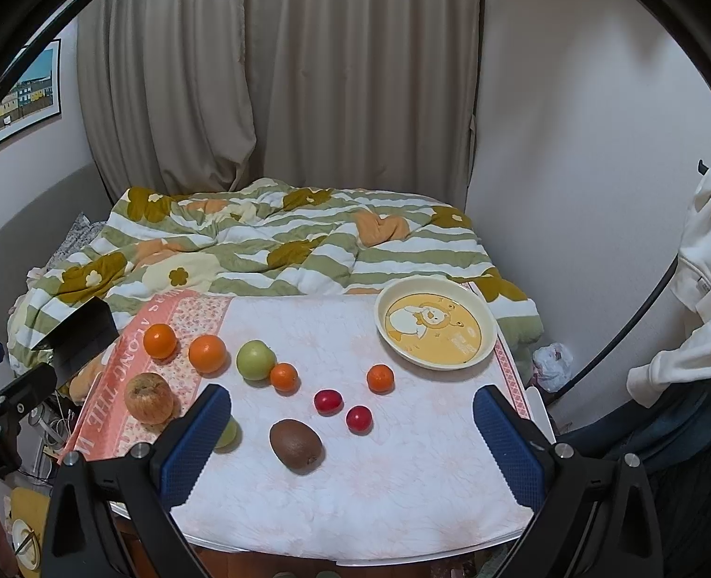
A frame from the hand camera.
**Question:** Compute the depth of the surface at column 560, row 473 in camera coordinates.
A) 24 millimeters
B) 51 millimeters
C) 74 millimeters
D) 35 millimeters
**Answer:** B) 51 millimeters

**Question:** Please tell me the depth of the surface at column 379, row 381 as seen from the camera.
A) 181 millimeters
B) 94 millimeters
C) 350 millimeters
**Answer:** C) 350 millimeters

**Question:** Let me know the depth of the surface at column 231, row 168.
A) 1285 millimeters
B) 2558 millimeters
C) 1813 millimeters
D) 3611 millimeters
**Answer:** A) 1285 millimeters

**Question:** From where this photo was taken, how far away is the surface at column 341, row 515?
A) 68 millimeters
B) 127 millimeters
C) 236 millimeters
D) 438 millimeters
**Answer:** C) 236 millimeters

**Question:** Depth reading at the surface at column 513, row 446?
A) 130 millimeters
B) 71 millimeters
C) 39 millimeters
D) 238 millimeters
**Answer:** B) 71 millimeters

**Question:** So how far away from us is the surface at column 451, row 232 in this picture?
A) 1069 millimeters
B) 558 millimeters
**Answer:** A) 1069 millimeters

